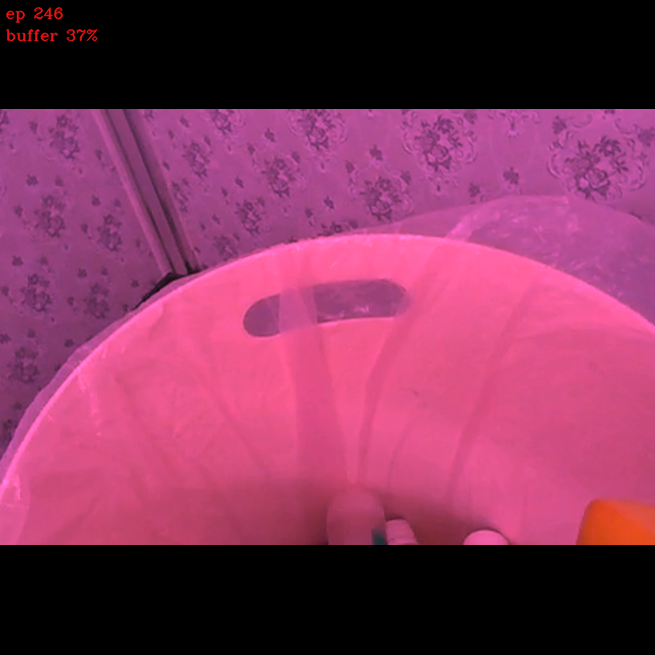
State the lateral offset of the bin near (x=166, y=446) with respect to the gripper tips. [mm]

left 57

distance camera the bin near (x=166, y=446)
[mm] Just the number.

319

